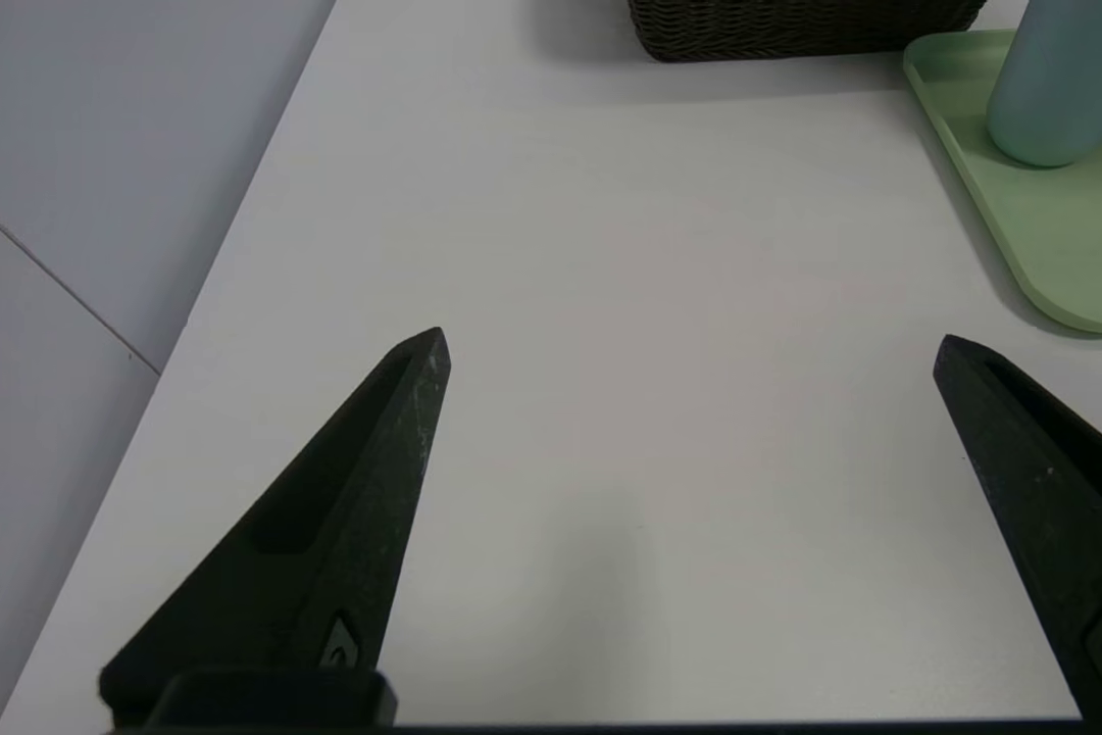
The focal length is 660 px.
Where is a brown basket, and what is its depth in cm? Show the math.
Location: (688, 29)
Edges: (637, 30), (945, 30)
Span in the image = 945 − 637 = 308 px
Actual span ≈ 21.7 cm
Depth = focal length × actual span ÷ span in the image = 660 × 21.7 ÷ 308 = 46.5 cm
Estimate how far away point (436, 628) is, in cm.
24.5
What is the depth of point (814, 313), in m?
0.328
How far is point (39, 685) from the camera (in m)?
0.238
